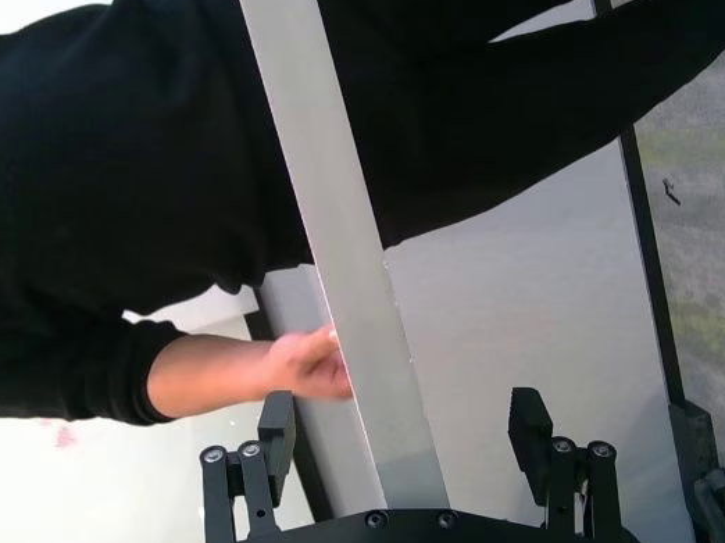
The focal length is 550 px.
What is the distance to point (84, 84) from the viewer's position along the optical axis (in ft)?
1.697

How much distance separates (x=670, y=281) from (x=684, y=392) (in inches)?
14.42

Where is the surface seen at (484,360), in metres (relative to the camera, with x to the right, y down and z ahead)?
(0.347, 0.253, 1.553)

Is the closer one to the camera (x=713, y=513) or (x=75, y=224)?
(x=75, y=224)

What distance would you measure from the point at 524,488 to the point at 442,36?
4.777 feet

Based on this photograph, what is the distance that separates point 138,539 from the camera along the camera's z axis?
56.42 inches

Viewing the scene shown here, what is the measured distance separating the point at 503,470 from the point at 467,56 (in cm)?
135.0

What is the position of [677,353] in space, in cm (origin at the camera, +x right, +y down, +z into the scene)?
(93.9, 24.4, 160.6)

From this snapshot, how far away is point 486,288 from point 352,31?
107.1cm

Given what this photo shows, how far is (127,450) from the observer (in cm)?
139.0

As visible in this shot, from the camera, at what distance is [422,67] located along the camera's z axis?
58.9 centimetres

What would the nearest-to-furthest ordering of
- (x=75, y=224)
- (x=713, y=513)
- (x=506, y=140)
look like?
(x=75, y=224) → (x=506, y=140) → (x=713, y=513)

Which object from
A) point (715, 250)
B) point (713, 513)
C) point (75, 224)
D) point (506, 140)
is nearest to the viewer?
point (75, 224)

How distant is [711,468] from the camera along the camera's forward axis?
5.137ft

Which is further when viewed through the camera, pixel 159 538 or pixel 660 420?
pixel 660 420

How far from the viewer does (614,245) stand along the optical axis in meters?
1.554

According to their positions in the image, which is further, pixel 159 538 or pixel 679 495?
pixel 679 495

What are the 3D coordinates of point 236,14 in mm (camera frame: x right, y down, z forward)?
(-128, -262, 549)

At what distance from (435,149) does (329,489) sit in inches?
48.23

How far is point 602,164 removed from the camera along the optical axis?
4.953 ft

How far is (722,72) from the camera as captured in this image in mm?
1112

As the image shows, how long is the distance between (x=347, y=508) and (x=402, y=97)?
4.323ft

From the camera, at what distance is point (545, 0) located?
576 mm
